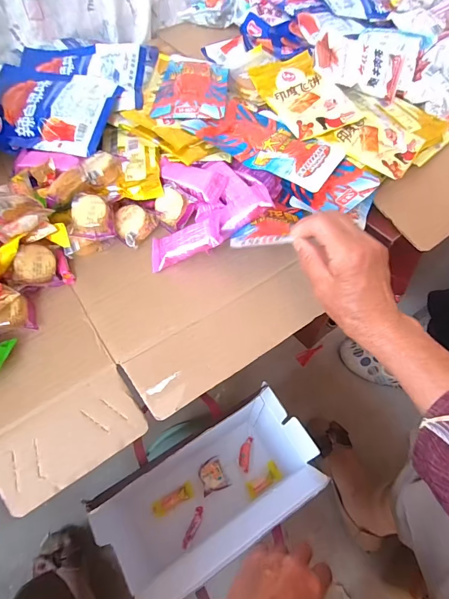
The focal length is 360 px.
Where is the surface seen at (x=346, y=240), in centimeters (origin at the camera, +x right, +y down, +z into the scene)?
(10.7, -5.2, 31.5)

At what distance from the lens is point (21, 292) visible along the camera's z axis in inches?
14.89

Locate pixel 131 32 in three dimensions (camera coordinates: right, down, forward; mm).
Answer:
(-171, -489, 660)

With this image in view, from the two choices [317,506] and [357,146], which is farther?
[317,506]

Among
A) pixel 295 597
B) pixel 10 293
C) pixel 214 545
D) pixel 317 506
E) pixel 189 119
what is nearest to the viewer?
pixel 295 597

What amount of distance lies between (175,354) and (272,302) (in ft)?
0.395

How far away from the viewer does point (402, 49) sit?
539mm

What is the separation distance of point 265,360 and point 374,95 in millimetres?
580

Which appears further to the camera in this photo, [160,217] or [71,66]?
[71,66]

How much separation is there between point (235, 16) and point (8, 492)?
813mm

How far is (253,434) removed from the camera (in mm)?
686

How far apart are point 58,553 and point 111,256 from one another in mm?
557

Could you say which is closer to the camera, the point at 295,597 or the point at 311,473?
the point at 295,597

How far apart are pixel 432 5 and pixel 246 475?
2.832 feet

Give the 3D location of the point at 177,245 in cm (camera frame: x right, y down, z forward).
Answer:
(-5.2, -6.0, 40.0)

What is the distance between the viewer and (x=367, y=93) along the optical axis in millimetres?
527

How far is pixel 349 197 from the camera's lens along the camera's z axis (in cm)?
44.7

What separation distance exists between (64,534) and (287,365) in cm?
56.6

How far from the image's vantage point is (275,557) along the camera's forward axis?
0.344 metres

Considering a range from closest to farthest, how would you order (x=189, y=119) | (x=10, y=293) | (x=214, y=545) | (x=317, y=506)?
(x=10, y=293) < (x=214, y=545) < (x=189, y=119) < (x=317, y=506)

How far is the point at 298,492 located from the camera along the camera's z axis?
440mm

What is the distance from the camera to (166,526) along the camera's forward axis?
647 millimetres

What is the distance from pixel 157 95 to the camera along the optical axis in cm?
50.4
